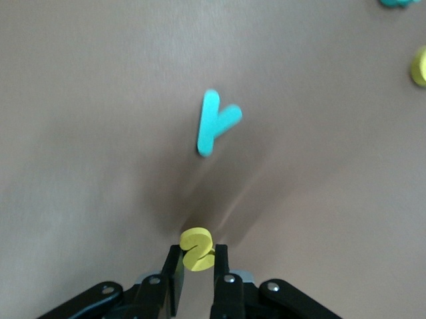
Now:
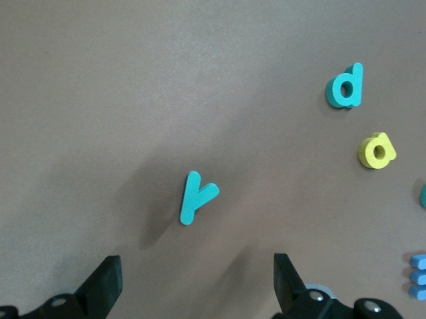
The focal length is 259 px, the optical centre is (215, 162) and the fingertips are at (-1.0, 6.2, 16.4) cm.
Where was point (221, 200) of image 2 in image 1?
[244, 127]
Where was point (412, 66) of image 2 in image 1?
out of view
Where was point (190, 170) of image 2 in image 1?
[206, 89]
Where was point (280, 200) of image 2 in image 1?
[313, 126]
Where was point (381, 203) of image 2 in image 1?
out of view
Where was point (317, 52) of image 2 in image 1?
out of view
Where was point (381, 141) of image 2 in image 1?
out of view
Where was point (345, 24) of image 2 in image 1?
out of view
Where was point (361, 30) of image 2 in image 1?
out of view
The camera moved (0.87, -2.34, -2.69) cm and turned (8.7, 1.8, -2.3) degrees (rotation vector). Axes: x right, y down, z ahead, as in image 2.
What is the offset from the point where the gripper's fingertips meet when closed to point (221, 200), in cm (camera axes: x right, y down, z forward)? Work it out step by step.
Match in image 1: (244, 127)
Lens distortion: small
With the camera's turn undone = (244, 127) rotated by (-8.7, -1.8, 2.3) degrees = (236, 168)
Shift in y = 168 − 200 = -32 px
Pixels from centre = 168 − 162 = 6 px
Depth = (focal length × move down − pixels from centre × move ahead) / shift = (259 × (-2.34) − 6 × (-2.69)) / (-32) = (-606.06 − (-16.14)) / (-32) = -589.92 / (-32) = 18.4 cm
Right of the camera = (x − centre x) × depth / focal length = (221 − 215) × 18.4 / 259 = 0.4 cm
Down from the camera = (y − centre y) × depth / focal length = (200 − 162) × 18.4 / 259 = 2.7 cm
Offset = (right, down, depth) − fingertips = (0.4, 2.7, 18.4) − (-1.0, 6.2, 16.4) = (1.4, -3.5, 2.0) cm
Between the fingers? no
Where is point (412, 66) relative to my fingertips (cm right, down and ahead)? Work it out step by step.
Match in image 1: out of view, so can't triangulate
Depth ≈ 20.3 cm
Right of the camera ≈ 15.6 cm
Down from the camera ≈ -7.7 cm
Offset = (right, down, depth) − fingertips = (15.6, -7.7, 20.3) − (-1.0, 6.2, 16.4) = (16.6, -13.9, 3.9) cm
Between the fingers? no
